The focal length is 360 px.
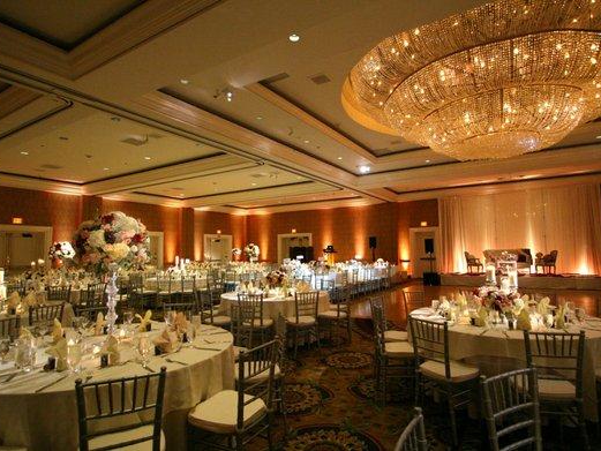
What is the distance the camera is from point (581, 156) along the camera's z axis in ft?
27.4

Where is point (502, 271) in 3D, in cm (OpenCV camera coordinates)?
(265, 61, 464)

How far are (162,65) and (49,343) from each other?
2.89m

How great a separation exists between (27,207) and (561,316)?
14097 mm

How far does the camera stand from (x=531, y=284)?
40.5ft

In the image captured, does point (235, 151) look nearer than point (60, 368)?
No

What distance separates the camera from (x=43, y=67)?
407 cm

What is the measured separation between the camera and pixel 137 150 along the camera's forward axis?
8.24 meters

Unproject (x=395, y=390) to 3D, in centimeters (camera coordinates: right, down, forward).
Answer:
(106, 185, 400)

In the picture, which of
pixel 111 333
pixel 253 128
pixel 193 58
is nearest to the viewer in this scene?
pixel 111 333

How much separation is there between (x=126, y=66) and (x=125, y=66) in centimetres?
1

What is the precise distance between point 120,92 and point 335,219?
14.3 meters

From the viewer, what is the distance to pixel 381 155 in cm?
958

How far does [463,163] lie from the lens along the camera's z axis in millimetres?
9729

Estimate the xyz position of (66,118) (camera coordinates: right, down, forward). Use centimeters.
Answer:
(-360, -165, 563)

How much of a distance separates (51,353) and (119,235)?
0.94 m

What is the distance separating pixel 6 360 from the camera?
2739 mm

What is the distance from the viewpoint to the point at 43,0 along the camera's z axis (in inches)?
130

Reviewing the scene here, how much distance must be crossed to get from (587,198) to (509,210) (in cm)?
253

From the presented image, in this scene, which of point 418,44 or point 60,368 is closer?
point 60,368

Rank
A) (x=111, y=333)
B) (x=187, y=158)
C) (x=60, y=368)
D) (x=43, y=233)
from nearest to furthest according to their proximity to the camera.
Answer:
(x=60, y=368) < (x=111, y=333) < (x=187, y=158) < (x=43, y=233)

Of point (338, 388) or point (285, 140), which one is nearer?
point (338, 388)

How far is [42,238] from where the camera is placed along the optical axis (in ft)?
40.1
